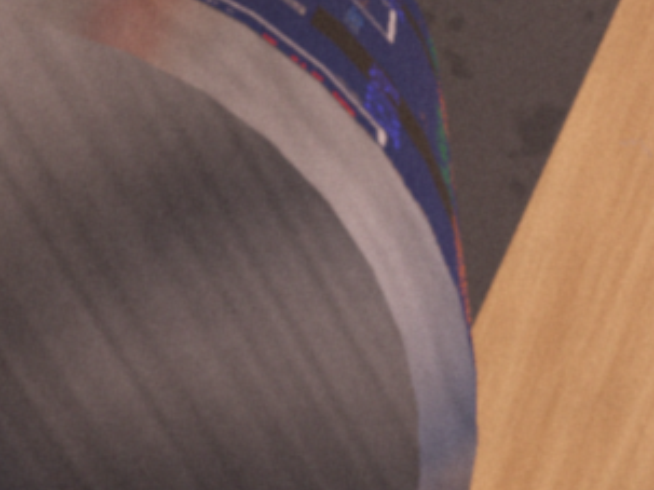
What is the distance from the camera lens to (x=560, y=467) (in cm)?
22.3

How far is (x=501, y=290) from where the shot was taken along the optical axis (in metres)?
0.214

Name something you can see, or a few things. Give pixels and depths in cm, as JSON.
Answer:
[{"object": "can", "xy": [80, 342], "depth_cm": 8.8}]

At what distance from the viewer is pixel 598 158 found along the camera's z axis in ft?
0.680

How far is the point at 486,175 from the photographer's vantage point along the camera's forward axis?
0.208 meters
